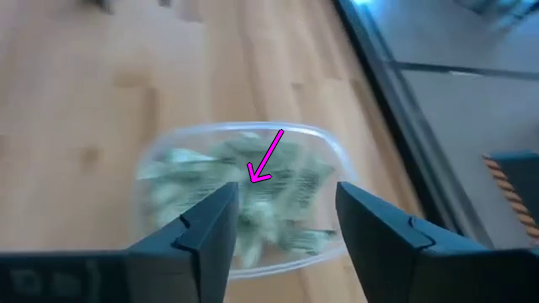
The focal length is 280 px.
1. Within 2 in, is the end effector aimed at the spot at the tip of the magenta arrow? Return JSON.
{"answer": true}
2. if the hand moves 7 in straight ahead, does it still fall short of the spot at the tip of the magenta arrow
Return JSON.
{"answer": false}
